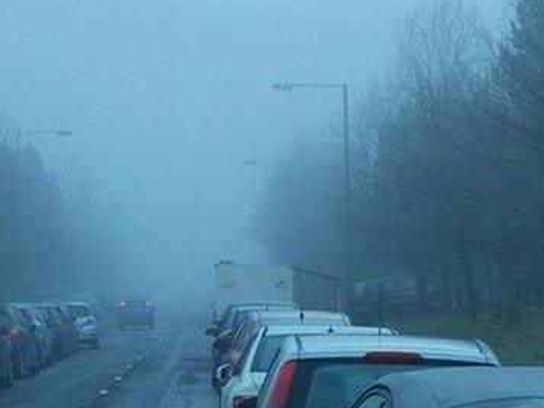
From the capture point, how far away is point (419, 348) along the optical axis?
11119mm

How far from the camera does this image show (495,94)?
34.7 meters

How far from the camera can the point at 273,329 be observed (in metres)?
17.7

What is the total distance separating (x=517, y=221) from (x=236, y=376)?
20219mm

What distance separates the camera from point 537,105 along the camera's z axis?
31211 mm

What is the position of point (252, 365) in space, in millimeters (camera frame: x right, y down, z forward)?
(-178, 1426, 15572)

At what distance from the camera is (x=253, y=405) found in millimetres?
13912

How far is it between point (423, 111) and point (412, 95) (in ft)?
15.6

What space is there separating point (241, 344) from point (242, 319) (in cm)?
703

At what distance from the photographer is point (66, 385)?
34807 mm

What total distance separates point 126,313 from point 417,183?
133 feet

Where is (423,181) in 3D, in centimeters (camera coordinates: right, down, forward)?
(322, -48, 3746)

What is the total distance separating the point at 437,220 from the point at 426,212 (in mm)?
686

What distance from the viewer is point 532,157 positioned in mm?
32324

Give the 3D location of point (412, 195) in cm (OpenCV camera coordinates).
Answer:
(305, -19, 3828)

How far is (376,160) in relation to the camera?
49.0 m

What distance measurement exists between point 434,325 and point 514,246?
965 cm

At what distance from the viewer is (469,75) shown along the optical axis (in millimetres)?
36710
